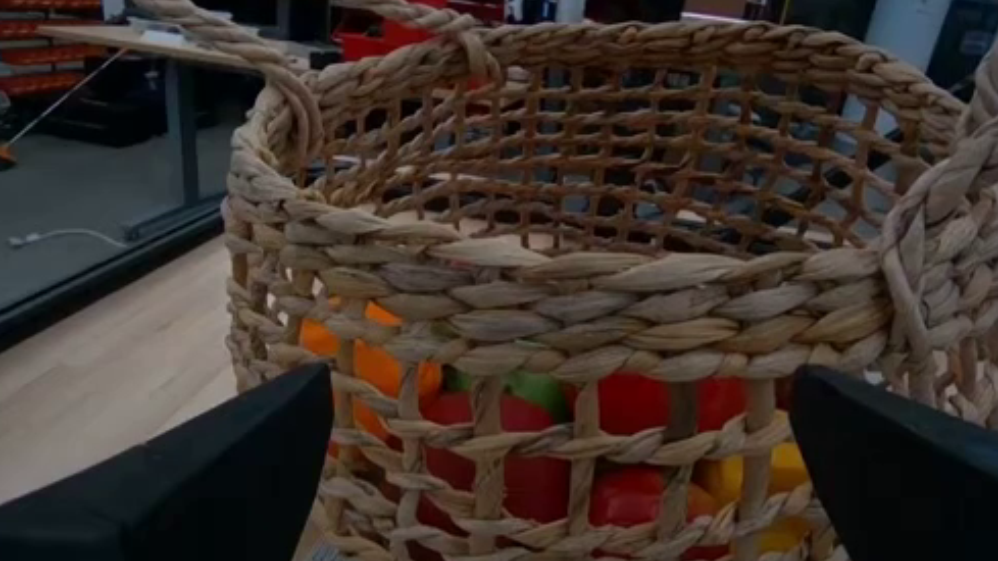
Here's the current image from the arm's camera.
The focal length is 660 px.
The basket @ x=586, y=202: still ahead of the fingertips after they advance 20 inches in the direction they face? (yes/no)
no
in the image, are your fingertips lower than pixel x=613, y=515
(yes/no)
no
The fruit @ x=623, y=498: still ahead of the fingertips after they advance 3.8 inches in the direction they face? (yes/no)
no
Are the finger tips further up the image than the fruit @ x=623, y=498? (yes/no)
yes
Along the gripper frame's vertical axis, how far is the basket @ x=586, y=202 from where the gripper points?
0.037 metres down
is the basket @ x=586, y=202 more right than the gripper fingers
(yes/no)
yes
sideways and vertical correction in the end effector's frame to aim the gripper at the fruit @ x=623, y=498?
0.019 metres right, 0.058 metres down
